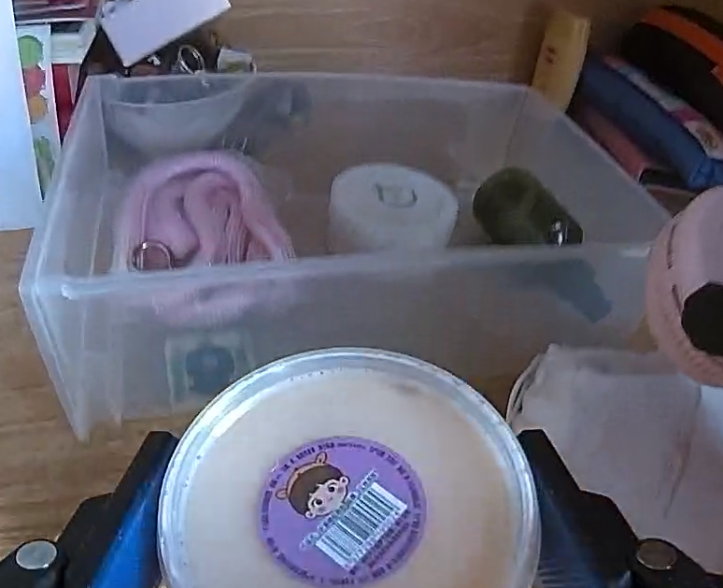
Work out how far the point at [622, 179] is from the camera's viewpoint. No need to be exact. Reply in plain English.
25 cm.
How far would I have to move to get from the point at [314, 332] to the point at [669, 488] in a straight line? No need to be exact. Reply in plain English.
Straight line: 13 cm.
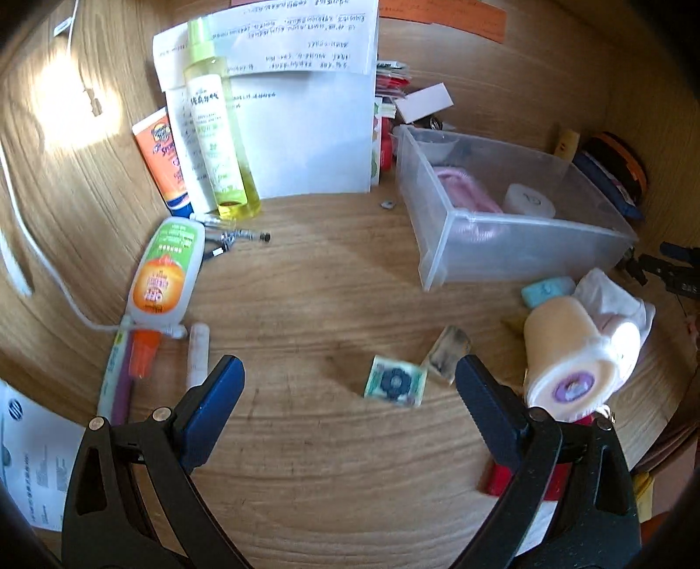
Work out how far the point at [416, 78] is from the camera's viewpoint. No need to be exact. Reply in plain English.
29 cm.
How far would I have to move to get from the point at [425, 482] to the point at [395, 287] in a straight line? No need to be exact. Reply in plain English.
Straight line: 14 cm.
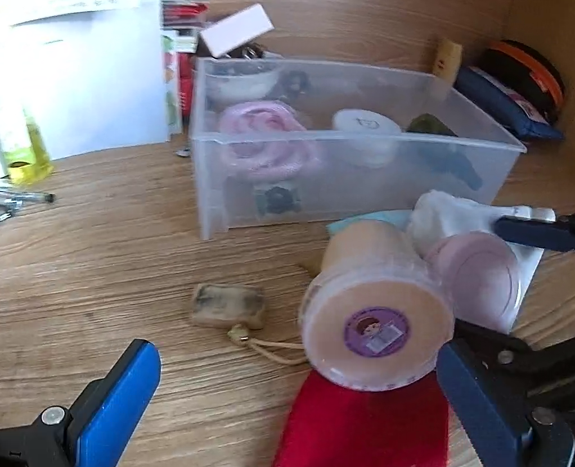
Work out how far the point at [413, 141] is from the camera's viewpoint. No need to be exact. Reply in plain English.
21 cm.
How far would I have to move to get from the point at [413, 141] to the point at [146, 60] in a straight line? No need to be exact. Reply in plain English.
Straight line: 23 cm.
